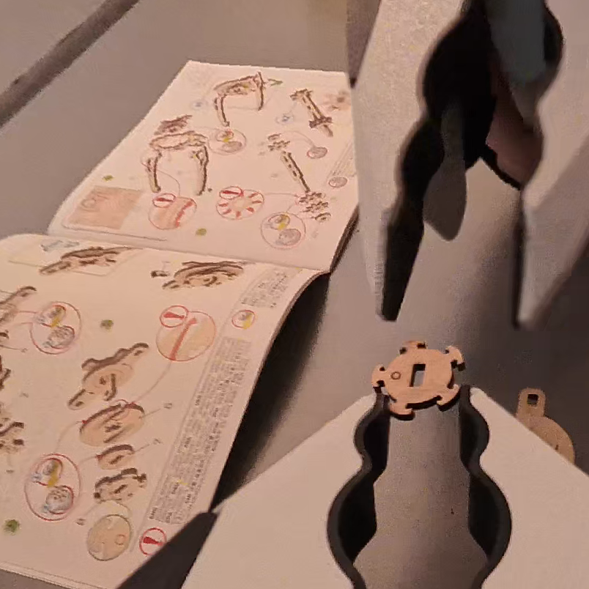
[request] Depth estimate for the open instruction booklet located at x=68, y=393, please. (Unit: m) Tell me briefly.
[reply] Roughly 0.234 m.
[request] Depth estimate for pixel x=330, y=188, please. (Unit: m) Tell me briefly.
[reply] Roughly 0.303 m.
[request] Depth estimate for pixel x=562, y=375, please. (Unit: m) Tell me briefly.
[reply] Roughly 0.199 m.
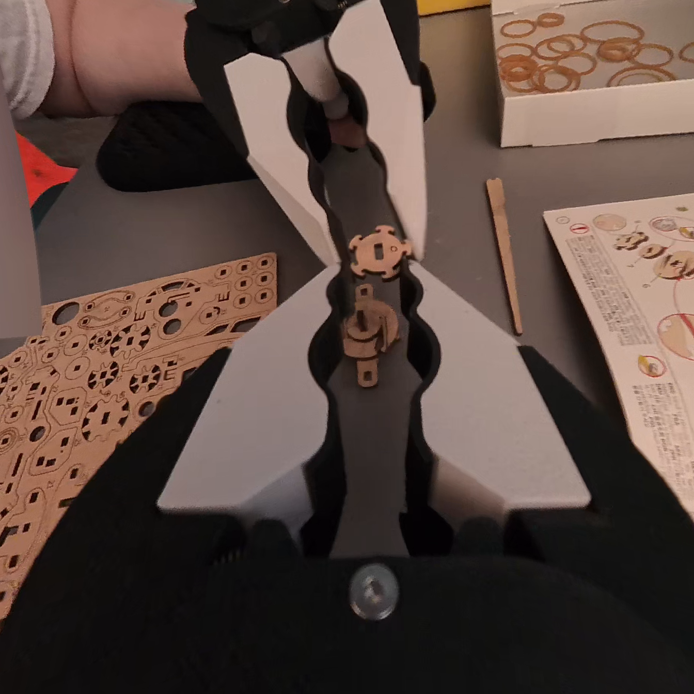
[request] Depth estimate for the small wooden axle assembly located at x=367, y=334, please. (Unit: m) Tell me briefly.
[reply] Roughly 0.185 m.
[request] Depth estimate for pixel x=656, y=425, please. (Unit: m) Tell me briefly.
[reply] Roughly 0.140 m.
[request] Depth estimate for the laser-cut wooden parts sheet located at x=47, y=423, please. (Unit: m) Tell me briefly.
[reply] Roughly 0.222 m.
